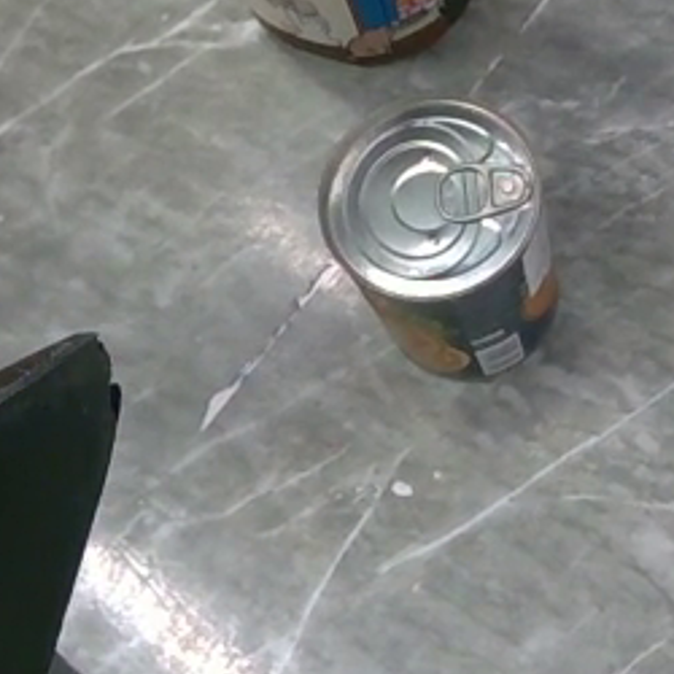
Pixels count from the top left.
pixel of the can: [443, 238]
